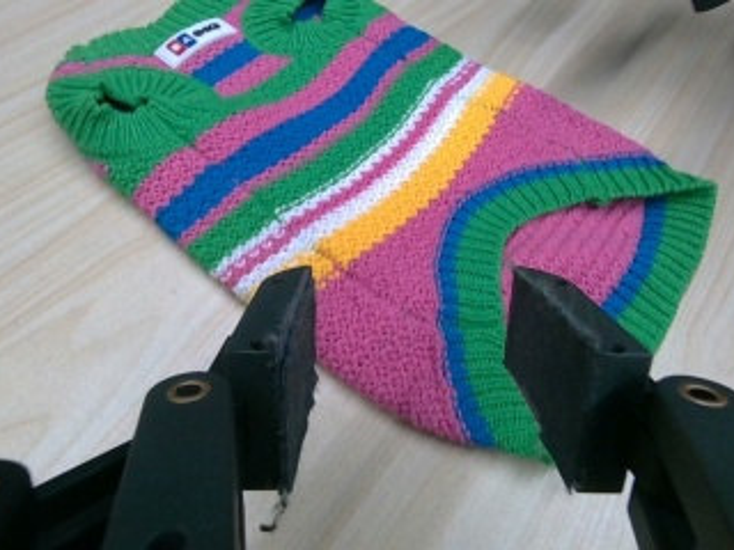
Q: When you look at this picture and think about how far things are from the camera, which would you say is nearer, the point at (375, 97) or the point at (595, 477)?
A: point at (595, 477)
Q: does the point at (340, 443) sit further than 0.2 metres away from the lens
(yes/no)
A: no
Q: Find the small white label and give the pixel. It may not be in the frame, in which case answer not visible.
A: (196, 37)
